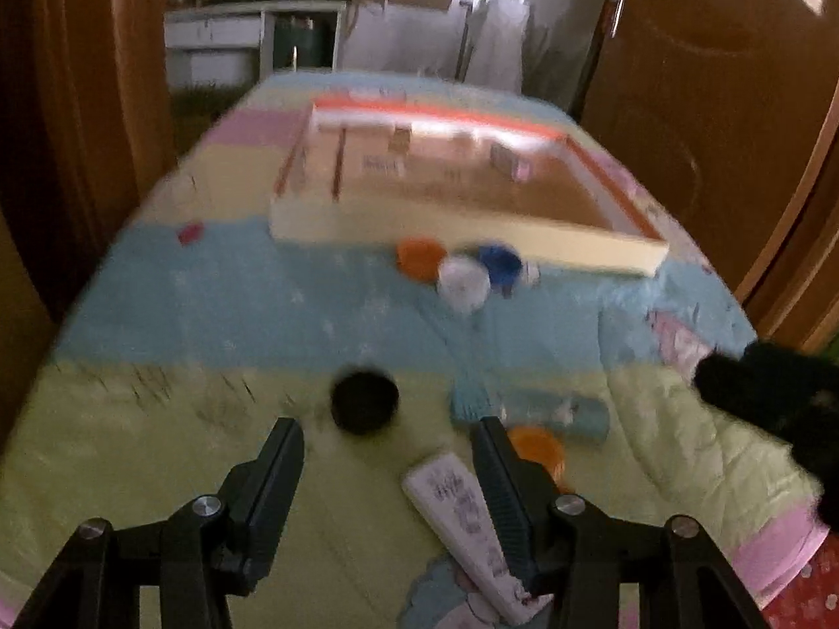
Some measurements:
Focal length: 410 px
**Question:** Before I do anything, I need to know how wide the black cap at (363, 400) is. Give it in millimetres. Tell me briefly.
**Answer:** The black cap at (363, 400) measures 30 mm across.

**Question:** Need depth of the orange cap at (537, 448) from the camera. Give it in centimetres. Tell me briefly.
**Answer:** From the lens, the orange cap at (537, 448) is about 16.1 cm away.

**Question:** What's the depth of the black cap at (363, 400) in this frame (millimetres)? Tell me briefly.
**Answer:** In this image, the depth of the black cap at (363, 400) is roughly 172 mm.

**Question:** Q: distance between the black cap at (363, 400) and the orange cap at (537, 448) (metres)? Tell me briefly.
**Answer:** Going straight from the black cap at (363, 400) to the orange cap at (537, 448) covers 0.078 m.

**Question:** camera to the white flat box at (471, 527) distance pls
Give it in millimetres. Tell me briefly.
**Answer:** The z-distance from the camera to the white flat box at (471, 527) is 137 mm.

